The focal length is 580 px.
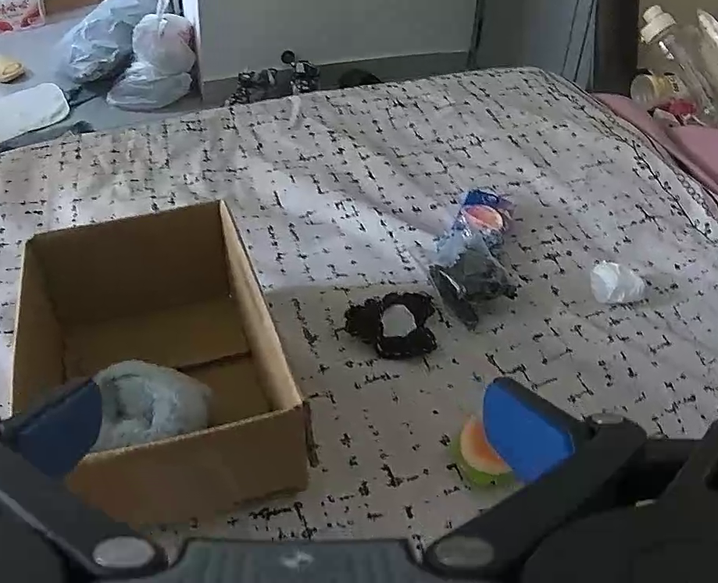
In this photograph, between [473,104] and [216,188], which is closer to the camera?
[216,188]

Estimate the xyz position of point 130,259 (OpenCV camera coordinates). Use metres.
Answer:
(-0.171, -0.023, 0.413)

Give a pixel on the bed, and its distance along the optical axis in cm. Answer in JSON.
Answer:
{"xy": [458, 161], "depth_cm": 65.3}

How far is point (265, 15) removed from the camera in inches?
59.69

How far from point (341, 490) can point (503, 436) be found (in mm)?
255

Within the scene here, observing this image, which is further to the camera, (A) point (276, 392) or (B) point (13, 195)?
(B) point (13, 195)

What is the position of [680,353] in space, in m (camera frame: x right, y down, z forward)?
(0.283, 0.058, 0.454)

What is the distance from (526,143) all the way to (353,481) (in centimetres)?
48.2

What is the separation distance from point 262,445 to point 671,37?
2.969 feet

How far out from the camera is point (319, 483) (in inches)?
14.36

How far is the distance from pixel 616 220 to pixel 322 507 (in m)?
0.44

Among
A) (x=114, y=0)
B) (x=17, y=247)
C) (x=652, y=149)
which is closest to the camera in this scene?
(x=17, y=247)

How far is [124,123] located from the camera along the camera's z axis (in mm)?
1507

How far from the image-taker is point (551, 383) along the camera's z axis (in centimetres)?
43.0

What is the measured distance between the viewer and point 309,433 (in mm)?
304

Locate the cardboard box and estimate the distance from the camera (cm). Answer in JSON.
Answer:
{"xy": [147, 315], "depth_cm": 44.6}

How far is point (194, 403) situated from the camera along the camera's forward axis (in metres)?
0.32

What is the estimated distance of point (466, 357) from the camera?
1.451 ft

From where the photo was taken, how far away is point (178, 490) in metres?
0.29
